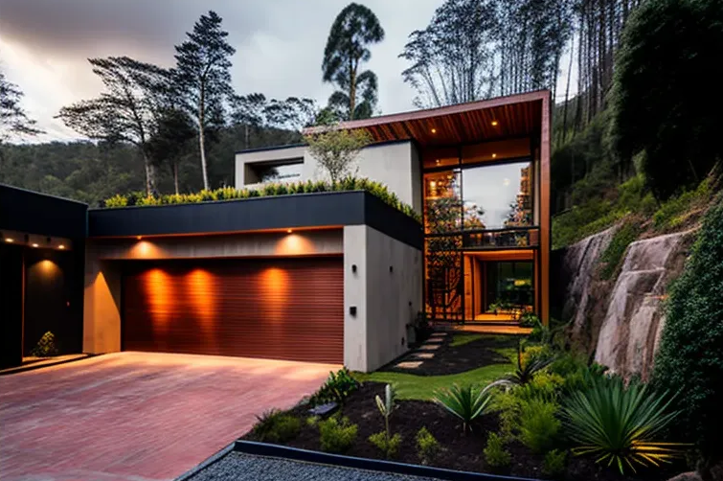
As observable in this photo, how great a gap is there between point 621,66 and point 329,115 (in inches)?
298

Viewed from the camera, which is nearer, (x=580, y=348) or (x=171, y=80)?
(x=580, y=348)

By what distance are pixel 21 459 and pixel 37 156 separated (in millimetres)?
32408

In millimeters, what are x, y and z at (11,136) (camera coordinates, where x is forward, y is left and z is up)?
(23004, 20004, 5928)

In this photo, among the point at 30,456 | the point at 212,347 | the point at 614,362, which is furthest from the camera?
the point at 212,347

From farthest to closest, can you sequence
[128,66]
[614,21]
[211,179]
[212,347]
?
[211,179] > [128,66] > [614,21] > [212,347]

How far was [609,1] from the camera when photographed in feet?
62.7

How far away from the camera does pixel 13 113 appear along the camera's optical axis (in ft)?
72.8

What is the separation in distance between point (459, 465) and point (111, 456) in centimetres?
386

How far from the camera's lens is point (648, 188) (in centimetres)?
838

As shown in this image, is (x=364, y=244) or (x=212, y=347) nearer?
(x=364, y=244)

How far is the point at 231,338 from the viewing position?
33.0ft

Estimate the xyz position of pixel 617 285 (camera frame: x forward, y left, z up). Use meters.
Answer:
(7.23, -4.60, -0.80)

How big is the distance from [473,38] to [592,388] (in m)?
23.7

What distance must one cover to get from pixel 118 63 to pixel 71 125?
472 centimetres

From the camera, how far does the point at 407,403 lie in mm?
5691

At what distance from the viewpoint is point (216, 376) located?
27.0ft

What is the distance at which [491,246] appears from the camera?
14.1 meters

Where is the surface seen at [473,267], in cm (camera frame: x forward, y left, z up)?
(1669, -465, -113)

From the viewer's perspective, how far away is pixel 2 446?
4.87m

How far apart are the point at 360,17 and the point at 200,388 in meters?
27.7

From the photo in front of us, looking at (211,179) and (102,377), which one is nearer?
(102,377)

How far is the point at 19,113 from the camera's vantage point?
2242 cm
